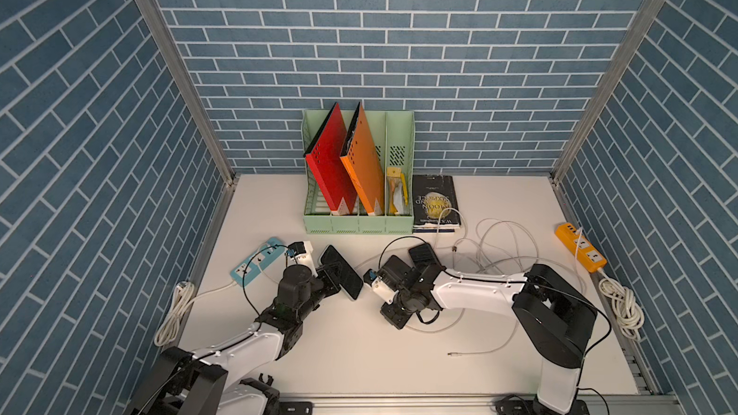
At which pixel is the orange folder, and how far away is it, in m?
(359, 157), 0.961 m
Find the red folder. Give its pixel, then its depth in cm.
(323, 154), 88.5 cm
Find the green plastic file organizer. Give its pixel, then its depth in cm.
(392, 133), 109.0 cm
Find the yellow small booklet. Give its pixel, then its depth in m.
(398, 187), 1.141 m
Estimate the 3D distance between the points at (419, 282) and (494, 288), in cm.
17.1
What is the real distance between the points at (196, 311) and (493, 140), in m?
1.03
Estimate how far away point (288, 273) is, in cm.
68.7
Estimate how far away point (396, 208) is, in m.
1.11
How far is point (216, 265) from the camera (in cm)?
100.2
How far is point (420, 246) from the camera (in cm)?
103.0
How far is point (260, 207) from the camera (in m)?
1.15
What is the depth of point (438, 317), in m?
0.75
